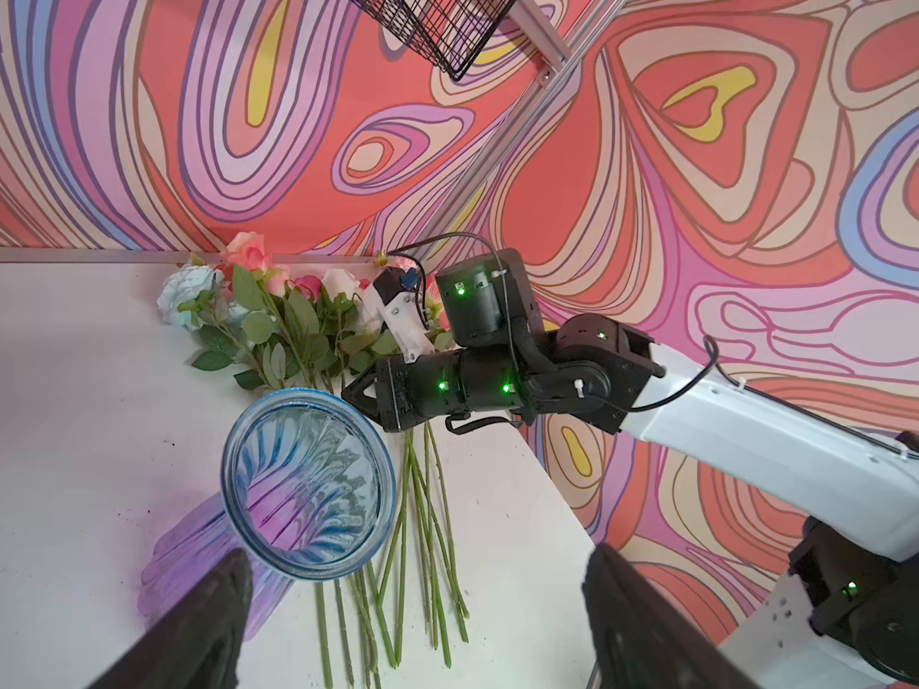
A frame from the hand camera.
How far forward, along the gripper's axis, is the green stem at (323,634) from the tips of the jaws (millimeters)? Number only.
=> 158
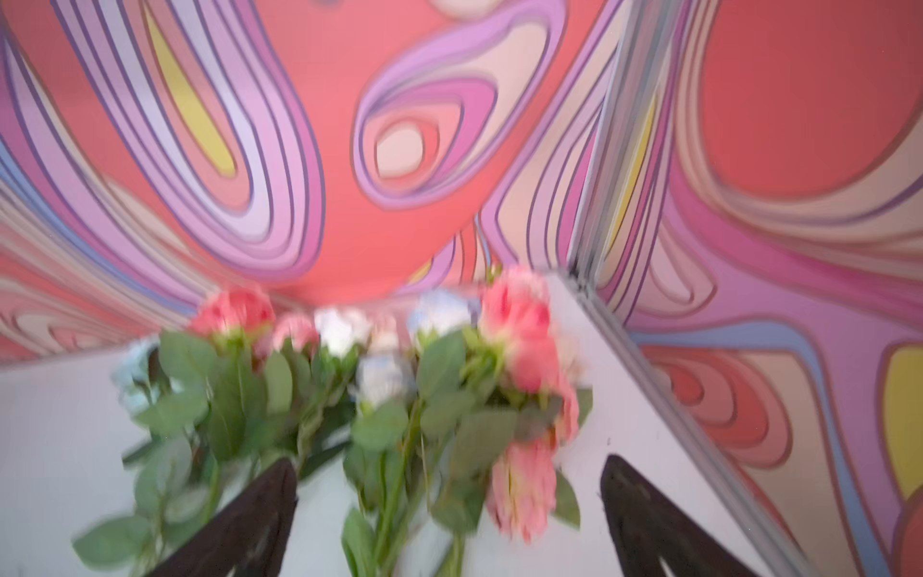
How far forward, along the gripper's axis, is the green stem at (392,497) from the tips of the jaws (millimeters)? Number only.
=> 89
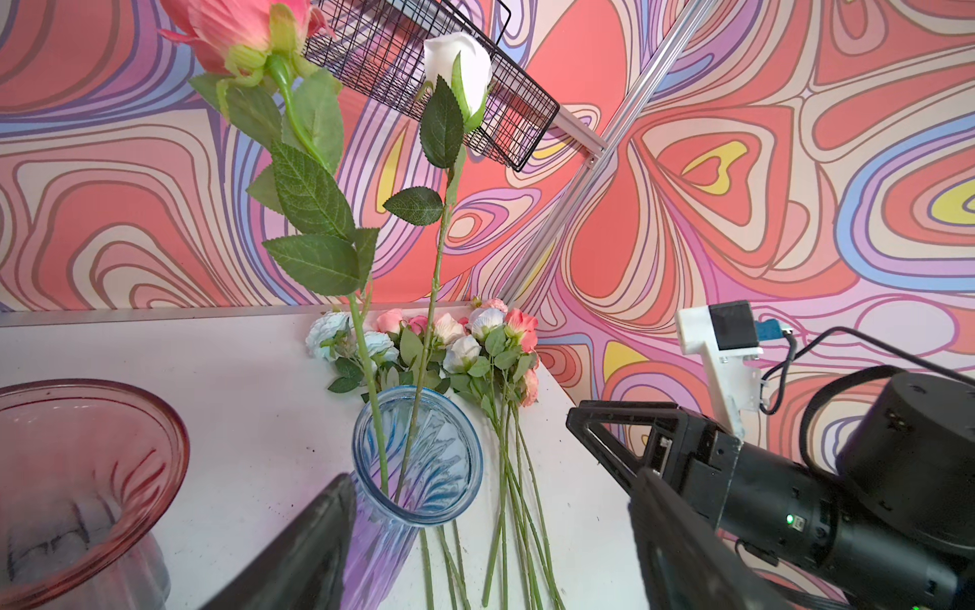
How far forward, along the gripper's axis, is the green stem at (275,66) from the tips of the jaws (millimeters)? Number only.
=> 132
